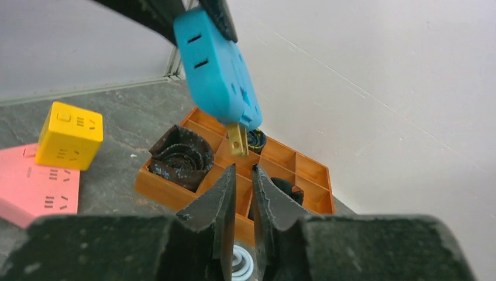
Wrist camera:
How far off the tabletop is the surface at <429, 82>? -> approximately 12.1 inches
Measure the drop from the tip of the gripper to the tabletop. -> approximately 9.5 inches
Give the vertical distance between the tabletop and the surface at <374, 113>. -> approximately 8.0 inches
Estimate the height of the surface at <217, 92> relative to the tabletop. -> approximately 11.3 inches
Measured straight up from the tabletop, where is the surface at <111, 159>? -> approximately 0.0 inches
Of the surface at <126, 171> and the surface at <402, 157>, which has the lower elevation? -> the surface at <126, 171>
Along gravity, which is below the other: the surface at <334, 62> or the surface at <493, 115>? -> the surface at <334, 62>
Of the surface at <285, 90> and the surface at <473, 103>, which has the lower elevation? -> the surface at <285, 90>
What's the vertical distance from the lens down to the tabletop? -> approximately 13.1 inches
